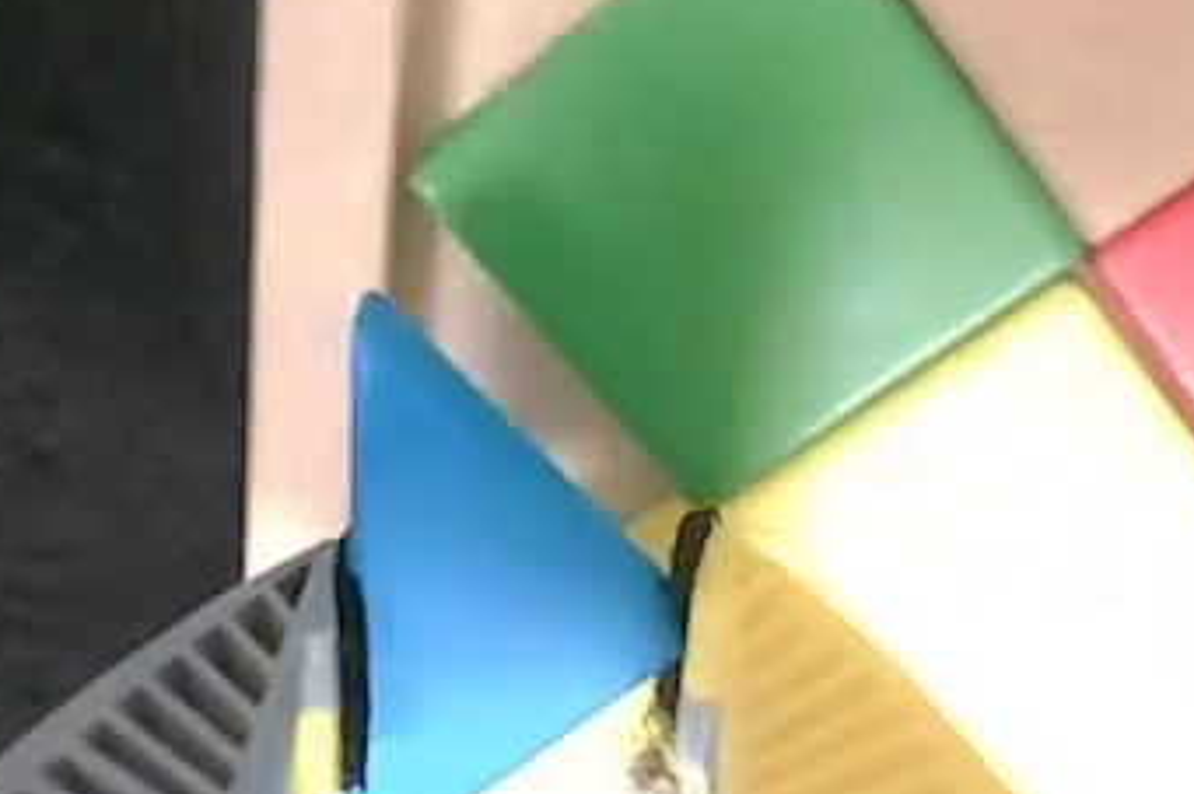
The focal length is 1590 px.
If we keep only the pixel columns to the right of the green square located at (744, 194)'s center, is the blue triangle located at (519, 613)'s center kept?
no
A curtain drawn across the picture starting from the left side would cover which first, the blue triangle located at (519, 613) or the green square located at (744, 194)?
the blue triangle
